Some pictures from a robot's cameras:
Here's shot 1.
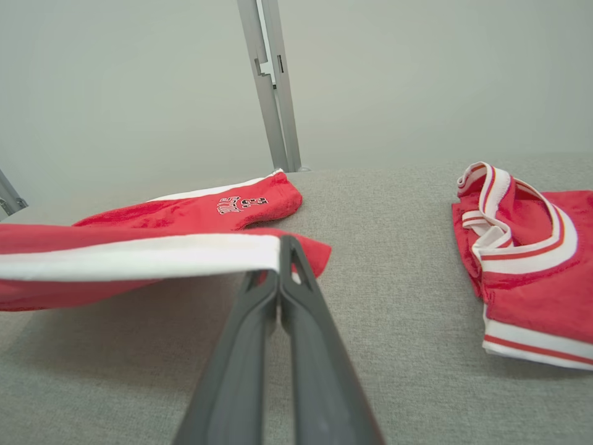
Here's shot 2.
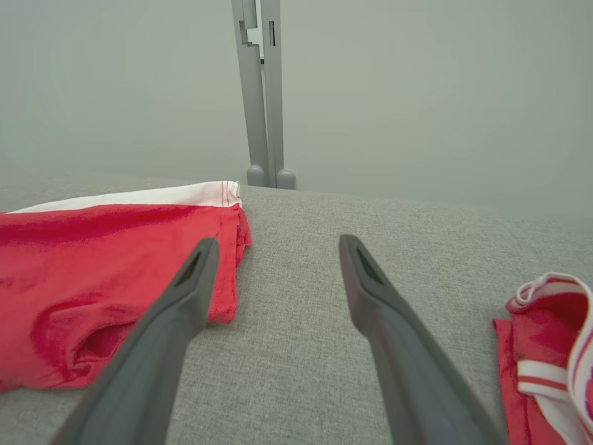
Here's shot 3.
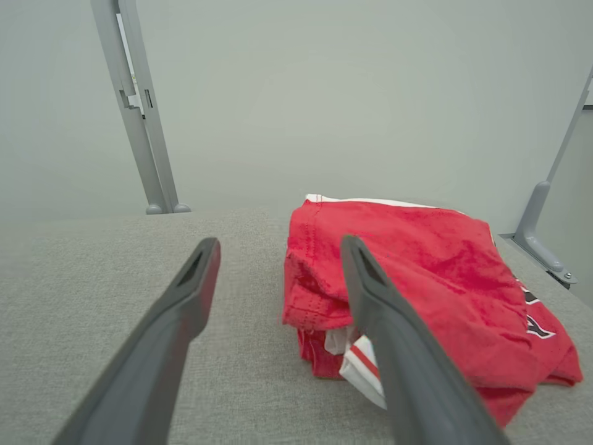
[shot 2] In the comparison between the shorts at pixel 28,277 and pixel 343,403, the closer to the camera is pixel 343,403.
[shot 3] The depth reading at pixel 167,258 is 32.5 centimeters.
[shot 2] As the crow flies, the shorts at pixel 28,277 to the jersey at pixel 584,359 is 31.9 centimeters.
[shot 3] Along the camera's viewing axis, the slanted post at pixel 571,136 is 76.6 centimeters out.
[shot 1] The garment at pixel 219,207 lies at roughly 36.3 centimeters from the camera.
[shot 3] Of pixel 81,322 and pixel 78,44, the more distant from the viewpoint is pixel 78,44.
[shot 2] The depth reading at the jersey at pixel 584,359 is 14.5 centimeters.
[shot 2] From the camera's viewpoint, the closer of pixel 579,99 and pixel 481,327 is pixel 481,327.
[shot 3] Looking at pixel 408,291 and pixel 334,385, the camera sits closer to pixel 408,291.
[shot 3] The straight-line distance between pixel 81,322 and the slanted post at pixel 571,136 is 103.5 centimeters.
